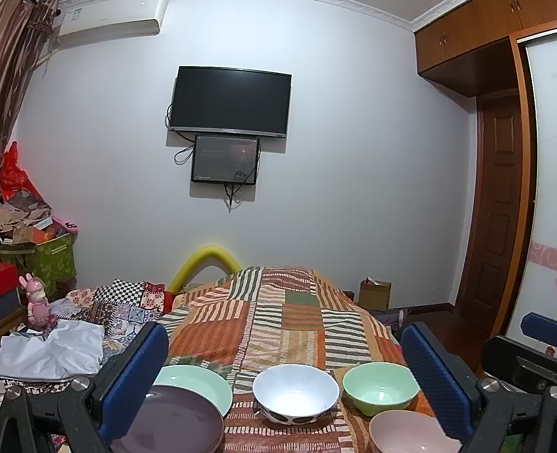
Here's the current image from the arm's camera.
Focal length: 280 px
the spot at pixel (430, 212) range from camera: 205 centimetres
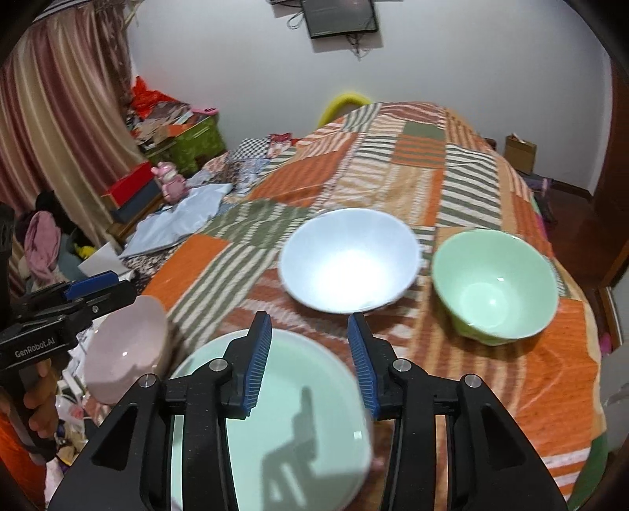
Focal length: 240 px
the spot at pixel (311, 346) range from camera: 20 centimetres
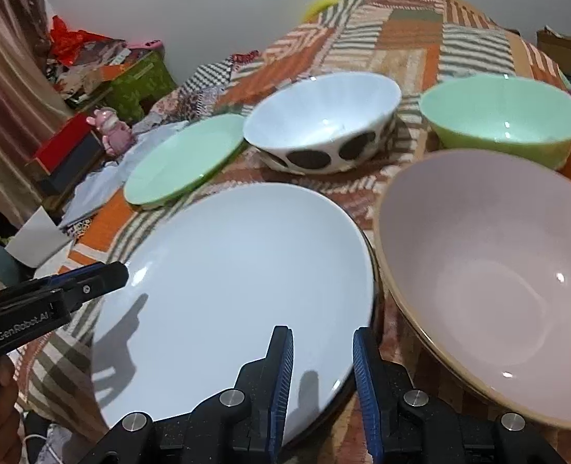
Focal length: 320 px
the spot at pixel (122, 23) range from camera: 148 centimetres
